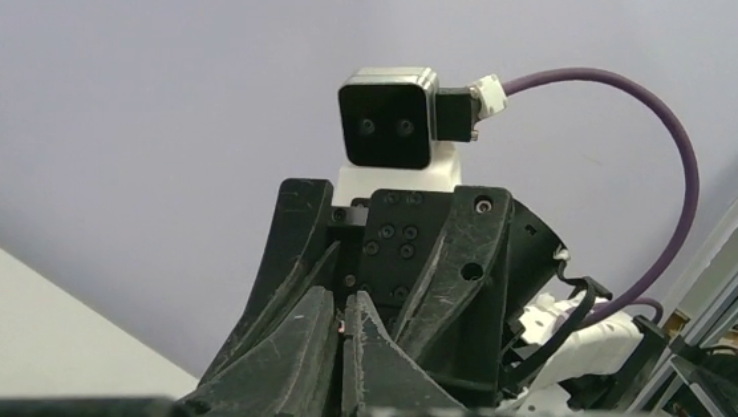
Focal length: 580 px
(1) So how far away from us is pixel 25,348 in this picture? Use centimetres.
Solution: 63.5 centimetres
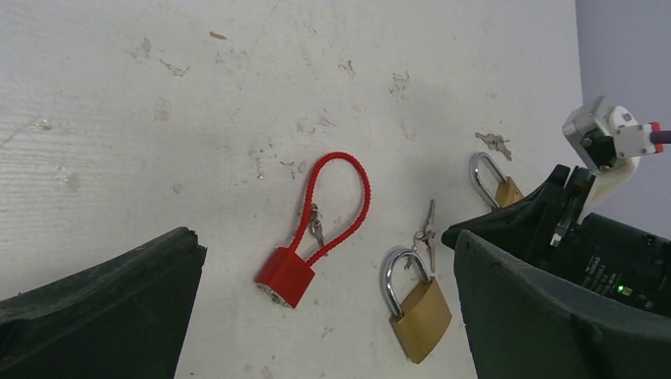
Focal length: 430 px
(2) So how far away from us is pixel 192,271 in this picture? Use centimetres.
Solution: 14.1 centimetres
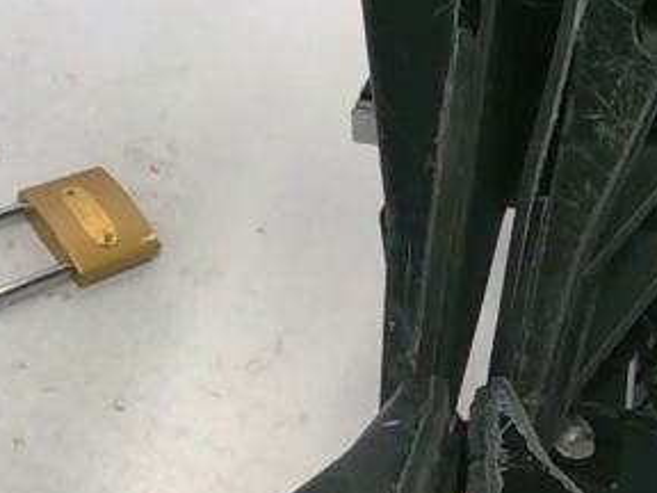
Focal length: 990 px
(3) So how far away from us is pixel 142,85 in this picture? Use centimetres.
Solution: 60.8 centimetres
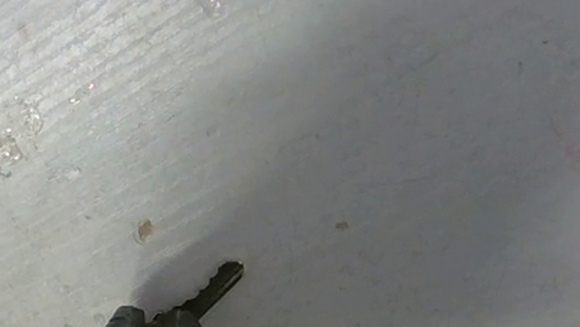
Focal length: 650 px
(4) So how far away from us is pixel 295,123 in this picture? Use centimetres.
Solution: 13.6 centimetres
